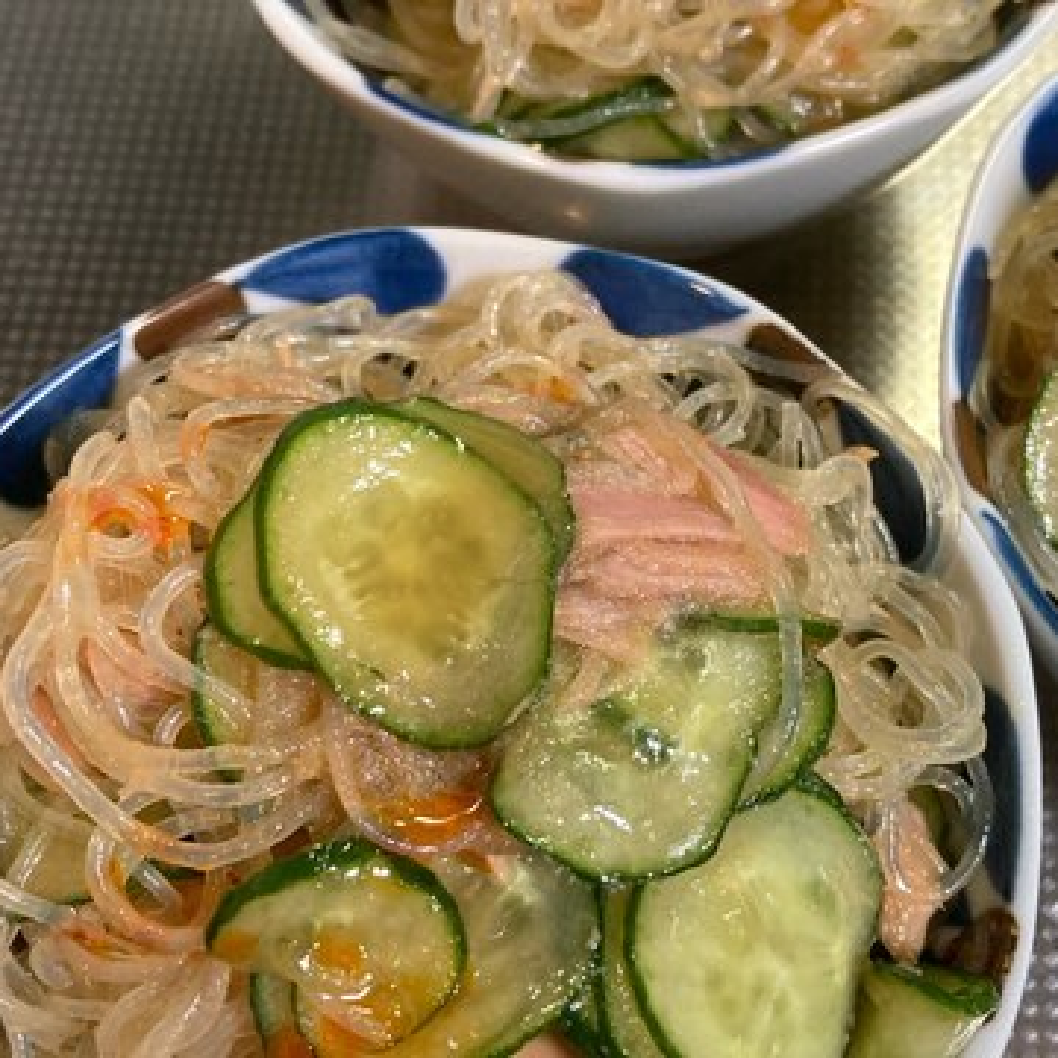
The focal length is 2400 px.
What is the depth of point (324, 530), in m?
0.23
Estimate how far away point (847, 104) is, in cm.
30.8
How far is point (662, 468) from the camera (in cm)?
24.9
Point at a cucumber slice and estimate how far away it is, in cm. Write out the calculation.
Pixel: (407, 571)
Edges: (304, 415), (506, 721)
Span in the image = sqrt((506 - 304)^2 + (721 - 415)^2) = 367 px
Actual span: about 3.5 cm
Distance = focal length * actual span / span in the image = 2400 * 3.5 / 367 = 22.9 cm
